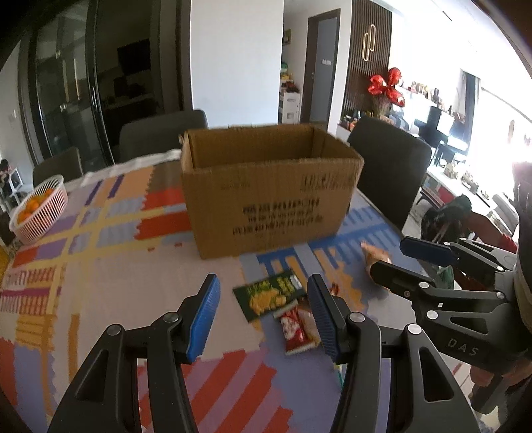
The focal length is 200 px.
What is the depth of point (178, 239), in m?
0.33
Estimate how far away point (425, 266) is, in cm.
29.2
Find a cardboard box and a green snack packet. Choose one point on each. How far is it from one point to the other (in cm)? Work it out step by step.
Cardboard box: at (261, 188), depth ≈ 23.0 cm
Green snack packet: at (259, 298), depth ≈ 24.8 cm
Difference in the image plane ≈ 13.4 cm
Depth difference = 24.8 - 23.0 = 1.8 cm
Distance = √(difference in the image plane² + depth difference²) = √(13.4² + 1.8²) = 13.5 cm
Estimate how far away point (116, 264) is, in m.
0.28
